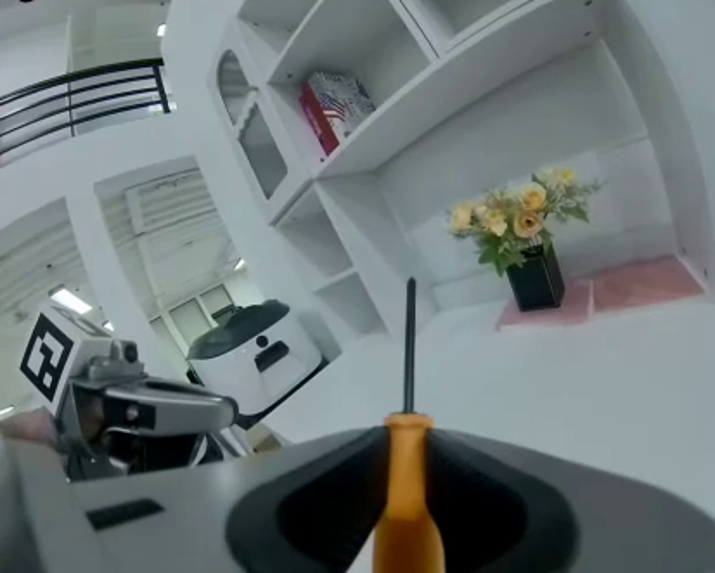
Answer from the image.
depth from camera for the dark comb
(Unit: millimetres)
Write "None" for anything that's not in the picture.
None

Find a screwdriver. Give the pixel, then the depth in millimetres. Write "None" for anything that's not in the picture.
(405,542), 85 mm

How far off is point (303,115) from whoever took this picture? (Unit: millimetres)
Point (303,115) sits about 689 mm away.

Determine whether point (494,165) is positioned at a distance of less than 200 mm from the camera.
No

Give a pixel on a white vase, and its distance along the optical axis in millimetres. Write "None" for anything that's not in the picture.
None

